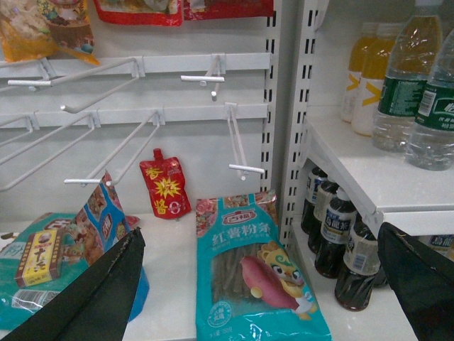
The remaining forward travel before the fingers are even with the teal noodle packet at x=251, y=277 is 10.2 in.
